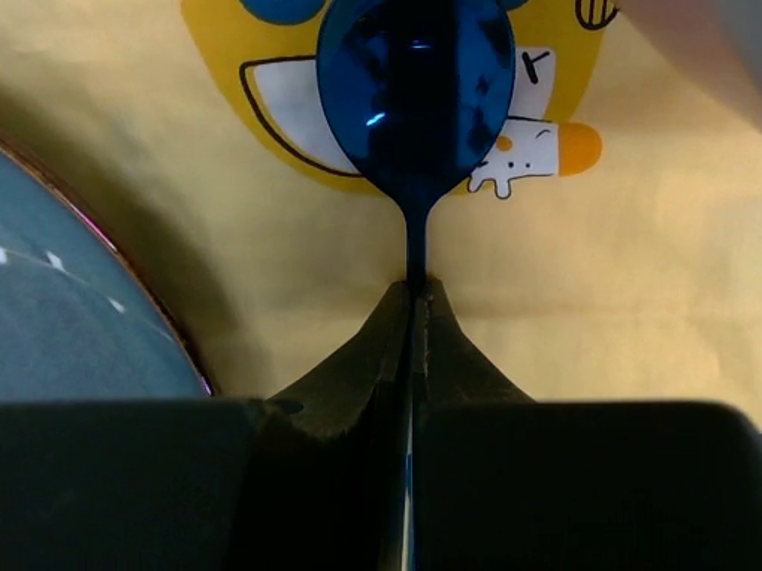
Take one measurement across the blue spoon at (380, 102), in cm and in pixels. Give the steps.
Actual size ≈ 3.8 cm
Edge pixels: (318, 71), (486, 155)
Apparent size = √((486 − 318)² + (155 − 71)²) = 188 px
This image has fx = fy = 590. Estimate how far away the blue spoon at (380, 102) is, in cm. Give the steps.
Distance = focal length × actual size ÷ apparent size = 590 × 3.8 ÷ 188 = 11.9 cm
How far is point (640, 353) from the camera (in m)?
0.15
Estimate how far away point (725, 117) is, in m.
0.12
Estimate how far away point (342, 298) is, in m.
0.15
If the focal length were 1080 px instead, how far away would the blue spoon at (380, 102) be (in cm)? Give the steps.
Distance = focal length × actual size ÷ apparent size = 1080 × 3.8 ÷ 188 = 21.8 cm
